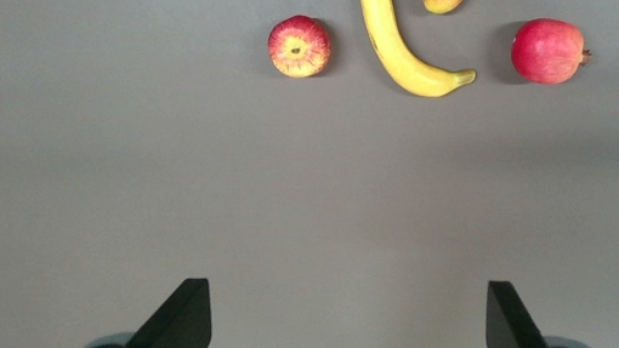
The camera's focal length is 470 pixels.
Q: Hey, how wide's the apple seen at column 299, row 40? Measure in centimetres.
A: 7.1 cm
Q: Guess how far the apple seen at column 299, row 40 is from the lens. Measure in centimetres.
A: 53.6 cm
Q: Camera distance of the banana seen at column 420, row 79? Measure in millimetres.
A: 564 mm
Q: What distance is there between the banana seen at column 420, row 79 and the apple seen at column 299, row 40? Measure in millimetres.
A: 149 mm
